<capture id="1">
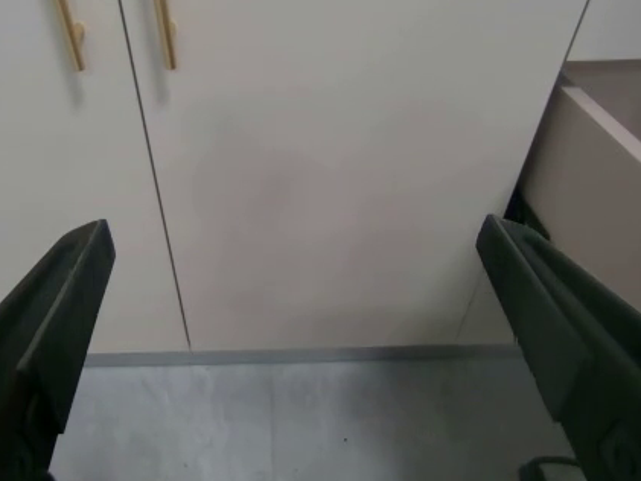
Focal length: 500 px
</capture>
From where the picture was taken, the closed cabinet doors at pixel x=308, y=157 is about 0.532 m away.
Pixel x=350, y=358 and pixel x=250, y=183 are 0.449 m apart.
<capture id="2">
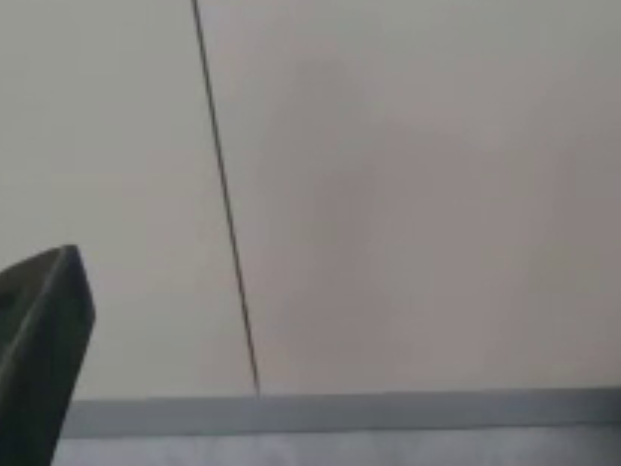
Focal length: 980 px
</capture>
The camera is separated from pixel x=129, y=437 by 0.962 m.
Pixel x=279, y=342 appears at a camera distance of 0.807 m.
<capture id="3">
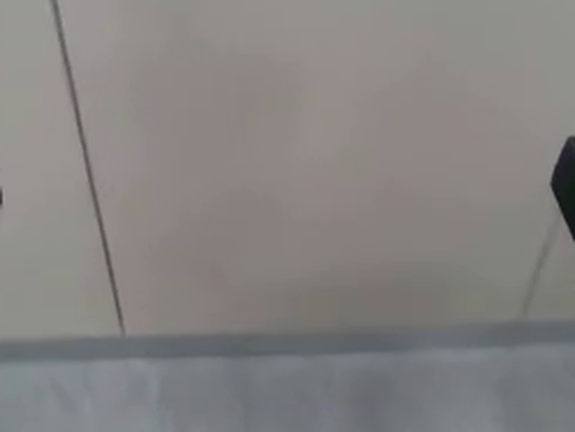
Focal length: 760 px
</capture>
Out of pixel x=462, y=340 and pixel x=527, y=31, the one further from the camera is pixel x=462, y=340.
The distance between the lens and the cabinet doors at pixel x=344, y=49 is 0.550 m.
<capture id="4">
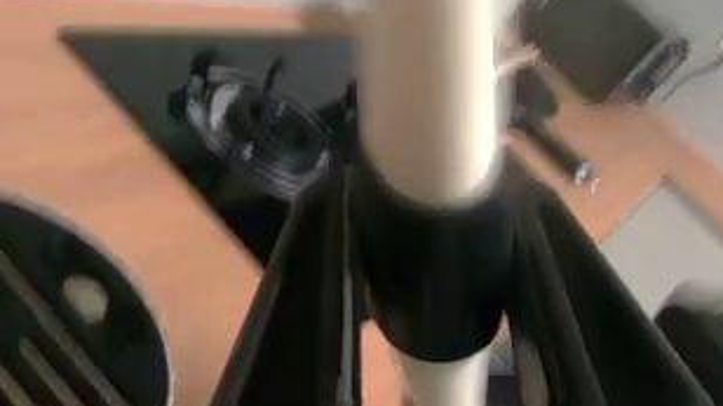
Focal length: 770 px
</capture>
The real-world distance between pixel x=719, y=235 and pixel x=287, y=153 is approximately 0.926 m.
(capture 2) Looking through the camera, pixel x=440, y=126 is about 0.672 m away.
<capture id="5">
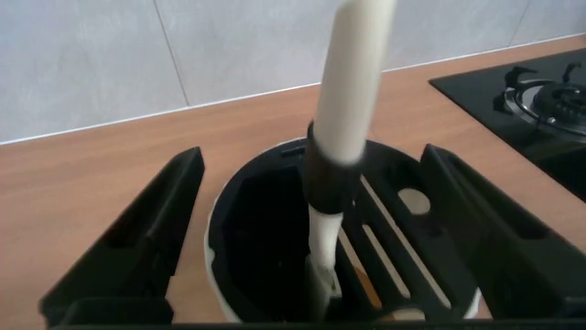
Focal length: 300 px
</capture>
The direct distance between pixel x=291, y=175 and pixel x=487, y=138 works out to 0.381 m.
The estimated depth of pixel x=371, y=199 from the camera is 0.173 m.
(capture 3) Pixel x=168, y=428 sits 0.816 m from the camera.
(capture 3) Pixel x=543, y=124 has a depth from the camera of 0.616 m.
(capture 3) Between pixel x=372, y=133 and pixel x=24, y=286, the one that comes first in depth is pixel x=372, y=133.
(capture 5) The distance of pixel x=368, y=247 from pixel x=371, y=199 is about 0.034 m.
